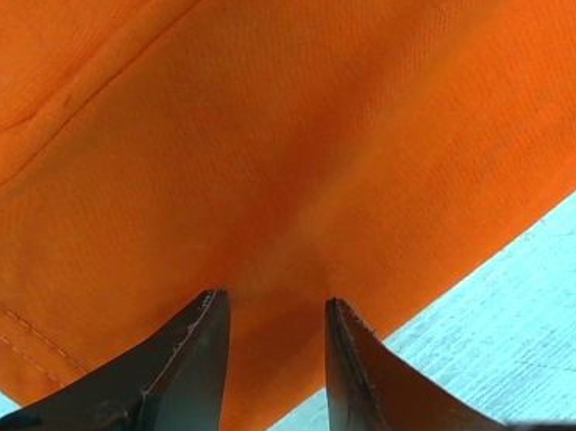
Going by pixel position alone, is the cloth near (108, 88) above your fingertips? Yes.
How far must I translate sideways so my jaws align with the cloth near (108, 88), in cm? Left by 3.5cm.
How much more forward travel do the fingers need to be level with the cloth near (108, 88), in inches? 1.0in.
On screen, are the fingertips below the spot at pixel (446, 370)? No.
